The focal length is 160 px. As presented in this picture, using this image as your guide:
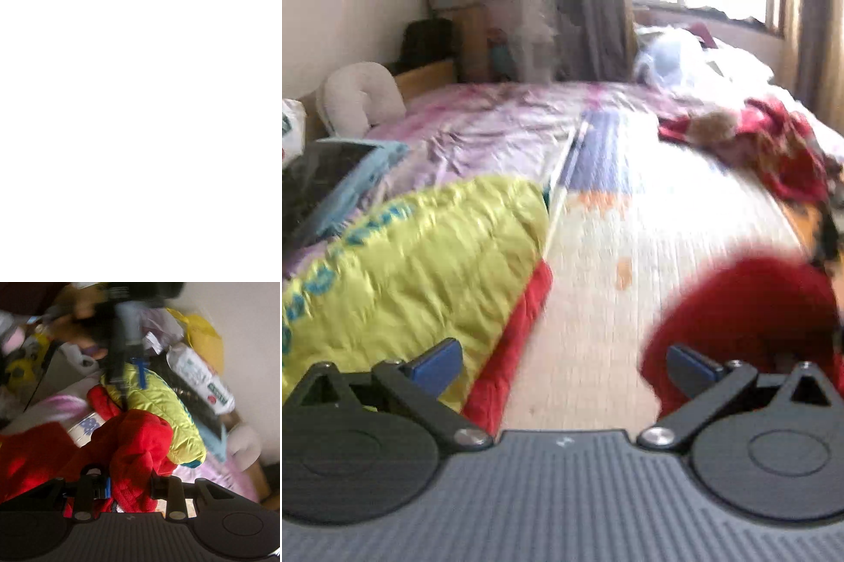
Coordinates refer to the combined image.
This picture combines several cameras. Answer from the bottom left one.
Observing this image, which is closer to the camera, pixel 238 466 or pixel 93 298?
pixel 93 298

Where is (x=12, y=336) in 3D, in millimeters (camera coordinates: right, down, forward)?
(-598, -424, 501)

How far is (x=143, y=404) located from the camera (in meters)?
0.333

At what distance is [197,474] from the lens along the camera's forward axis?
21.62 inches

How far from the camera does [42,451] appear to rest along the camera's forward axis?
17.9 centimetres

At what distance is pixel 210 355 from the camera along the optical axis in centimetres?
84.9

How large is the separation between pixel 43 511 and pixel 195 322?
3.362 feet

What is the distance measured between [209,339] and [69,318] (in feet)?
2.870

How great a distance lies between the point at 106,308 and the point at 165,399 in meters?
0.222

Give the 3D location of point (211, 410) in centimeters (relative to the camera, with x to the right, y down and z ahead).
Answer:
(39.0, -6.7, 80.8)

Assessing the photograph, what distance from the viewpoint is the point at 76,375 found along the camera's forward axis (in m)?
0.582

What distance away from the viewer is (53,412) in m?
0.292

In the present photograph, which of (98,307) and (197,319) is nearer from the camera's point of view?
(98,307)

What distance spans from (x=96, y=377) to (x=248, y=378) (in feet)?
3.688

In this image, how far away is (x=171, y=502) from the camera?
6.4 cm

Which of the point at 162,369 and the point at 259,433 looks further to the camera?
the point at 259,433

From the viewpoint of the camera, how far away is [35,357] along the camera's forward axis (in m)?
0.596
